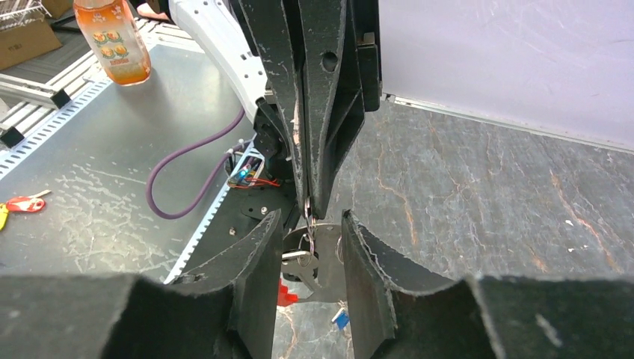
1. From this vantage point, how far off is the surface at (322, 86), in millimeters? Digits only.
157
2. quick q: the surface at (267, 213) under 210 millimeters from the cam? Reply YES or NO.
NO.
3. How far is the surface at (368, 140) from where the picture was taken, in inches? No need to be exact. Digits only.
22
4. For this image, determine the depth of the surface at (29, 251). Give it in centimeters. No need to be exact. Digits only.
43
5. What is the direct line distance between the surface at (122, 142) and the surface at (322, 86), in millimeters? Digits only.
519
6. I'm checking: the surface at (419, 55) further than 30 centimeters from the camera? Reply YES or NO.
YES.
